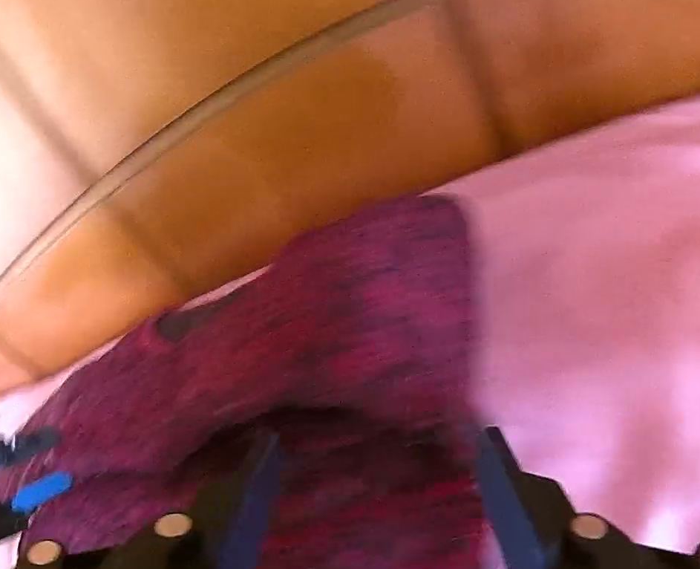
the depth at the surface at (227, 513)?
Approx. 8.0 cm.
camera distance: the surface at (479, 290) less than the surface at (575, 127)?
Yep.
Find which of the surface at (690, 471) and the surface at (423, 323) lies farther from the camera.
The surface at (423, 323).
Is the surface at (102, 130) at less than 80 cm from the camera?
Yep.
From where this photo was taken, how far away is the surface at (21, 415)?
Approx. 57.0 cm.
